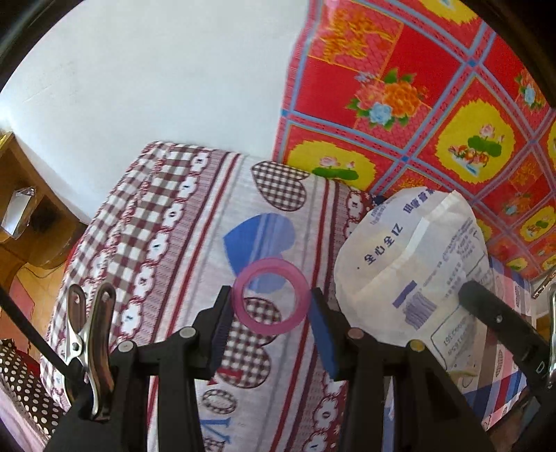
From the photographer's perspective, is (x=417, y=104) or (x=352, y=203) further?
(x=352, y=203)

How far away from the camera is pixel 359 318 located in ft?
0.408

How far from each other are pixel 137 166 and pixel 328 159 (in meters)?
0.253

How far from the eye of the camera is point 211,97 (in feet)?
0.649

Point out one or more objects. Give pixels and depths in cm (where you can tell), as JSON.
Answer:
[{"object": "translucent pink ring", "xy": [271, 296]}, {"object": "wooden cabinet", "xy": [10, 163]}, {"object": "white plastic bag", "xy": [413, 274], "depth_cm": 12.6}, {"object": "patterned bedsheet", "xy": [181, 243], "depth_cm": 20.1}]

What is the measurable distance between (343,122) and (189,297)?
227 millimetres

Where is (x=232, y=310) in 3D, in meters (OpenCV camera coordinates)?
(-0.021, 0.041, 0.113)

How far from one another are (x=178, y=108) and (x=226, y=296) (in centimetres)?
24.0

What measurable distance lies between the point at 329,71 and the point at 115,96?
0.946 feet

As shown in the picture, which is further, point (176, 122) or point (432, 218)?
point (176, 122)

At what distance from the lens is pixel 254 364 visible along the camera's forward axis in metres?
0.161

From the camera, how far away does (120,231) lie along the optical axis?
19.6 cm

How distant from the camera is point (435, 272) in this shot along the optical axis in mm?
119

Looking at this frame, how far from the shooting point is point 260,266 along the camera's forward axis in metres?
0.123

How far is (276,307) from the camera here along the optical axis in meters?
0.188

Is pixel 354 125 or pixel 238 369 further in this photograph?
pixel 354 125

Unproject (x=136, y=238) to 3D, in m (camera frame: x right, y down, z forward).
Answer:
(-0.142, 0.002, 0.195)

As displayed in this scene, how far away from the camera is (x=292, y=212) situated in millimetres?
236
